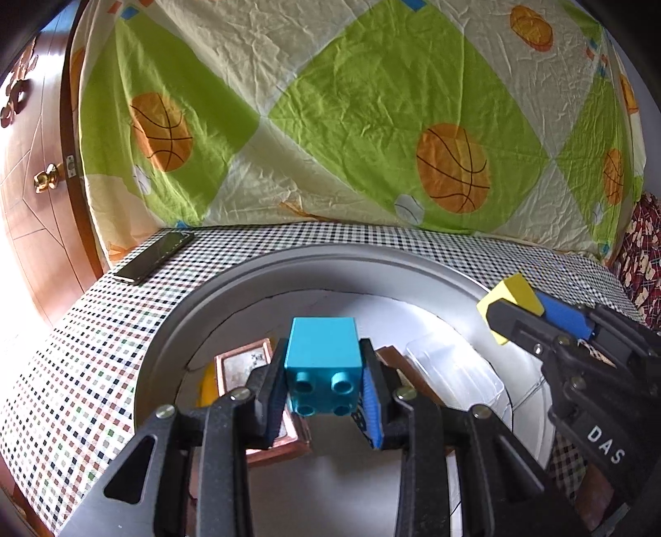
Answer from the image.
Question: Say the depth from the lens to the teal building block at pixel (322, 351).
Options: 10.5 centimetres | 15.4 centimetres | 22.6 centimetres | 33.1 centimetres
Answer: 10.5 centimetres

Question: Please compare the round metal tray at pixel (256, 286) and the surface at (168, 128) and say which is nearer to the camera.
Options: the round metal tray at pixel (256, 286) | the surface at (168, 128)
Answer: the round metal tray at pixel (256, 286)

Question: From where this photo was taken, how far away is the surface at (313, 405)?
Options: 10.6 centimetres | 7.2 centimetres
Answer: 10.6 centimetres

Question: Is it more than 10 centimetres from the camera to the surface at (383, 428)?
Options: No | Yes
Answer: No

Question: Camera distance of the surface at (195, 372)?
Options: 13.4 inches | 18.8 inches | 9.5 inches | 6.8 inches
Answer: 6.8 inches

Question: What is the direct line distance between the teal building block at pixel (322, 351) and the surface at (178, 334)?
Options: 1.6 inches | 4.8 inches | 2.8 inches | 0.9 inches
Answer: 4.8 inches

